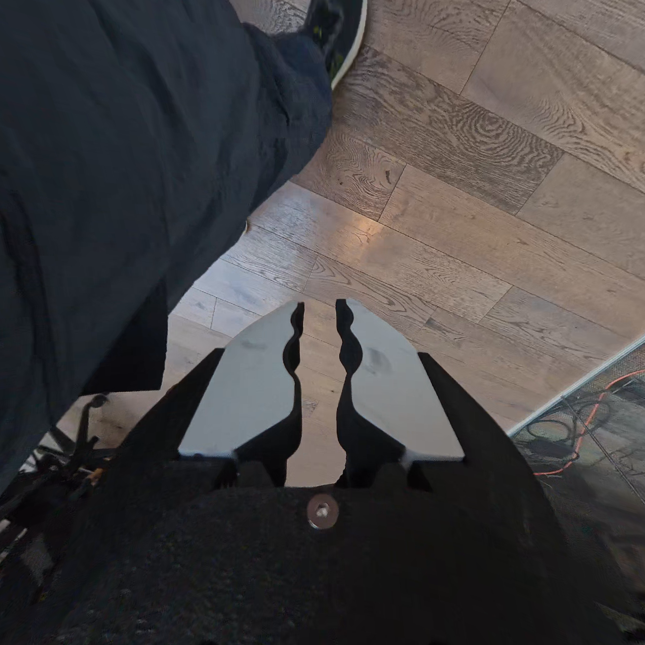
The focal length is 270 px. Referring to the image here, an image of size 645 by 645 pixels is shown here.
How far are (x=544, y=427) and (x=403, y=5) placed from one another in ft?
4.97

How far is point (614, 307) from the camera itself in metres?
0.86

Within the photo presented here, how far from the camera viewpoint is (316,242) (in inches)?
34.71

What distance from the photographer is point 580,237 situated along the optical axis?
76.7cm

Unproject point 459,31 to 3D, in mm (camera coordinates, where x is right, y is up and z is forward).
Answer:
(299, 633, 589)

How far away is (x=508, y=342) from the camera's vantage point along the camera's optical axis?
978 millimetres

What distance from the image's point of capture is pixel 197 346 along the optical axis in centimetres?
120.9

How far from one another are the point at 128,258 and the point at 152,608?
0.497 feet

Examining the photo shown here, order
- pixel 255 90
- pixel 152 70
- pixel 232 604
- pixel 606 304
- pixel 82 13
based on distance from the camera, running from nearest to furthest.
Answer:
1. pixel 232 604
2. pixel 82 13
3. pixel 152 70
4. pixel 255 90
5. pixel 606 304

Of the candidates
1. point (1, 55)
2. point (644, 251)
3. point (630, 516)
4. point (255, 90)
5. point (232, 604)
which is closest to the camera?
point (232, 604)

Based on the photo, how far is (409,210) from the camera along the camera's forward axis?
0.79m

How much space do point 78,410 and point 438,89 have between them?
2.28 m

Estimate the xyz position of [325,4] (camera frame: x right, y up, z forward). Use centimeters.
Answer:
(0.7, 65.4, 55.8)

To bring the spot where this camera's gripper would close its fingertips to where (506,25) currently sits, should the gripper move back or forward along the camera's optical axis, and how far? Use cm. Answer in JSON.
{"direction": "forward", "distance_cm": 43.1}

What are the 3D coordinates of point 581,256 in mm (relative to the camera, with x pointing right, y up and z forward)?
(757, 192, 792)

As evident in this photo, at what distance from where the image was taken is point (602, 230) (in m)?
0.75

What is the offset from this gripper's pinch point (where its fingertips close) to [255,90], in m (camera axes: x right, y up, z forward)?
(-0.065, 0.217, 0.121)

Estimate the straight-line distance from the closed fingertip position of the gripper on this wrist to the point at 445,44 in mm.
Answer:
811

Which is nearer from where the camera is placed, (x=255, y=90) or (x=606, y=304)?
(x=255, y=90)

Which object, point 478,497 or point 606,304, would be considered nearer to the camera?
point 478,497

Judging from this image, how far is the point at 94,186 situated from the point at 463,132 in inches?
32.84

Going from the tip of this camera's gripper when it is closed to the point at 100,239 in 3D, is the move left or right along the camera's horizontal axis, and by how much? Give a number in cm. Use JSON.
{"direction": "left", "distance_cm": 10.2}

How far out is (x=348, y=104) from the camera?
0.68 m

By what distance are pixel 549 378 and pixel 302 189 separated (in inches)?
44.60

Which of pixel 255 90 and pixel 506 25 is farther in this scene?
pixel 506 25

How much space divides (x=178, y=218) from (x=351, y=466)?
292 millimetres

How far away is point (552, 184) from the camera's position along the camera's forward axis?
71.0 centimetres
